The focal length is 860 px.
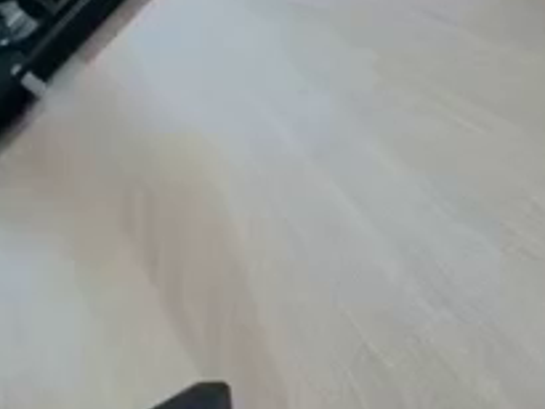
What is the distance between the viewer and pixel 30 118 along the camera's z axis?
27.90 inches

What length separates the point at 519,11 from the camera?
1.102 feet

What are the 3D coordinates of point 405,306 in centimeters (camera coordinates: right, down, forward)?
(3.3, 2.5, 20.9)

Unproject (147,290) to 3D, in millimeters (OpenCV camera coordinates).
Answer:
(-44, 32, 319)

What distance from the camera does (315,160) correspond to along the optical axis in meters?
0.290

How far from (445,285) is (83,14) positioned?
2.000 ft

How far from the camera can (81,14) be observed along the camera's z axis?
2.476 ft

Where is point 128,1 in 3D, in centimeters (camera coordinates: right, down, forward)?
(-11.5, -16.5, 74.4)

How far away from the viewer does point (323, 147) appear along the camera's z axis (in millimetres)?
288

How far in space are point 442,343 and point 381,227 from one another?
0.172ft

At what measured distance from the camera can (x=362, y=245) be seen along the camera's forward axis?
237mm

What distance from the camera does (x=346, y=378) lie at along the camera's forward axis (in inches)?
8.14

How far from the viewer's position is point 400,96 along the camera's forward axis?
28.0 centimetres

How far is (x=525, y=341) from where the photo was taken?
0.177 metres
